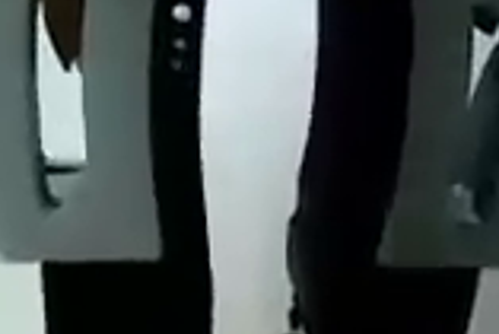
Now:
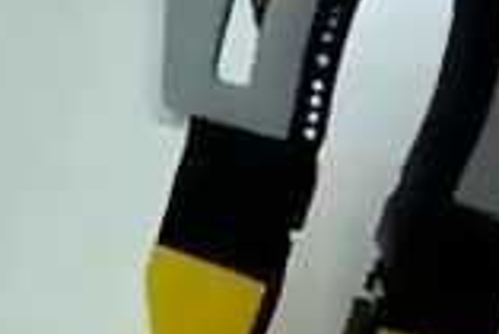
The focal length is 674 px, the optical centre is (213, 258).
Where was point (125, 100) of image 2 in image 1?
out of view
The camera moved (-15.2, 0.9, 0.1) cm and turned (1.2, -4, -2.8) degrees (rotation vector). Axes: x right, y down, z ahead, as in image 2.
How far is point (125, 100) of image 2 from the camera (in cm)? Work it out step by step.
In image 1: out of view, so can't triangulate
Depth by eye ≈ 22.8 cm
